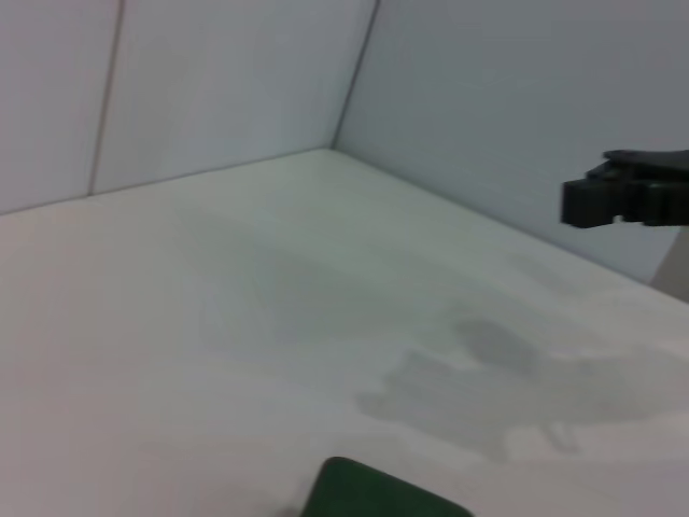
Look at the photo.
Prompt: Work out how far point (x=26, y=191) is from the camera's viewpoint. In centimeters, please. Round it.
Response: 40 cm.

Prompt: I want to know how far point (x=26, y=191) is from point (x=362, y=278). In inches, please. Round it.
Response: 9 in.

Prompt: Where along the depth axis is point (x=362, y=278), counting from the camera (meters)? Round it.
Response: 0.49 m.

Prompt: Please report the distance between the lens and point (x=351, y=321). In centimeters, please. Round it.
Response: 42 cm.

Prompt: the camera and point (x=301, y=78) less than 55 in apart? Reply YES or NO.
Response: YES.

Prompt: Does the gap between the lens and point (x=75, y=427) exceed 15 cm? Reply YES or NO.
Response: YES.

